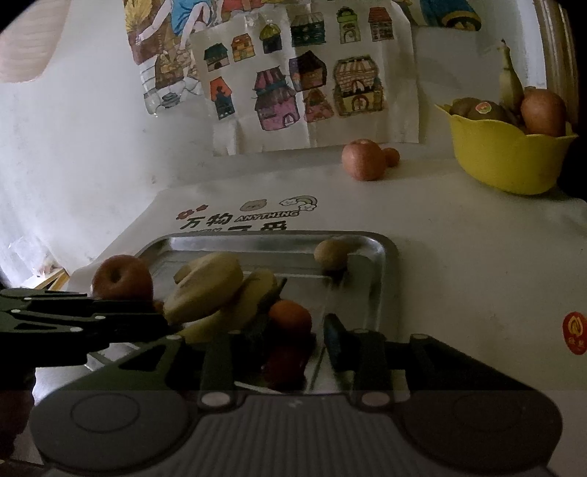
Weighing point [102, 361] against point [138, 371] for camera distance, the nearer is point [138, 371].
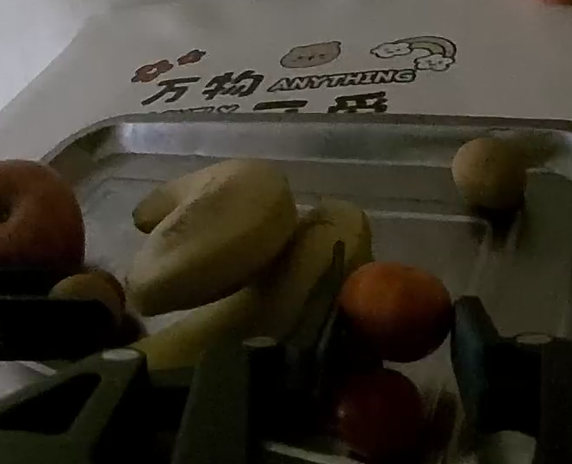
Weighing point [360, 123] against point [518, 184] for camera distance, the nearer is point [518, 184].
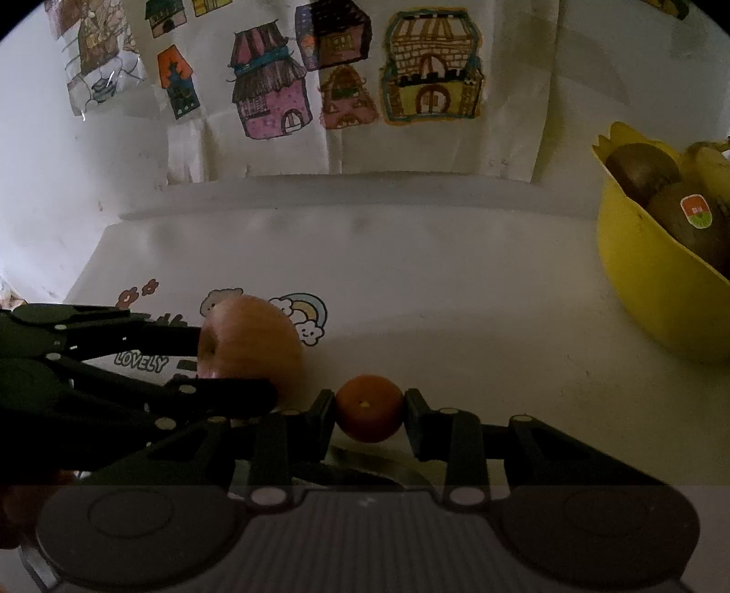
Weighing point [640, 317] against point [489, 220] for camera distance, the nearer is point [640, 317].
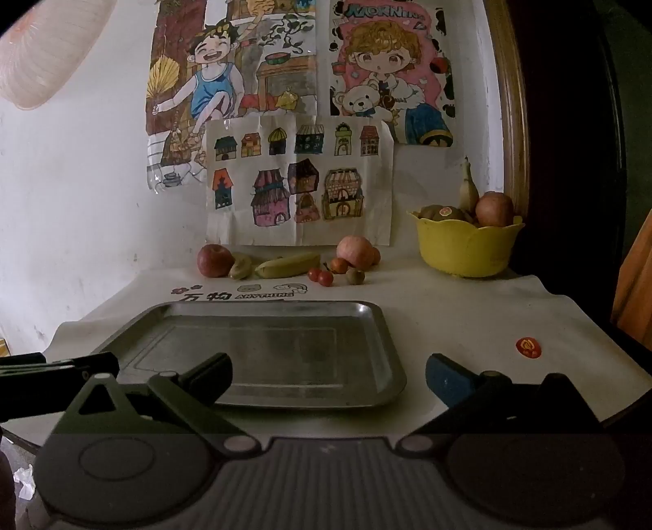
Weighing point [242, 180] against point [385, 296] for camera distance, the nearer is point [385, 296].
